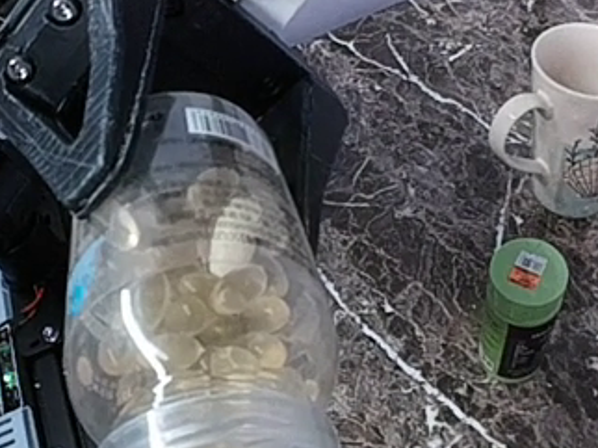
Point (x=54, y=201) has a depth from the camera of 56.2cm.
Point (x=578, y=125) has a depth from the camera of 42.9cm.
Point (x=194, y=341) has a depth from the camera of 9.6cm.
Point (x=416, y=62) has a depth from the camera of 67.6cm.
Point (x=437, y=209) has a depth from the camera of 54.6cm.
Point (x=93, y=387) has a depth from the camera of 9.7cm.
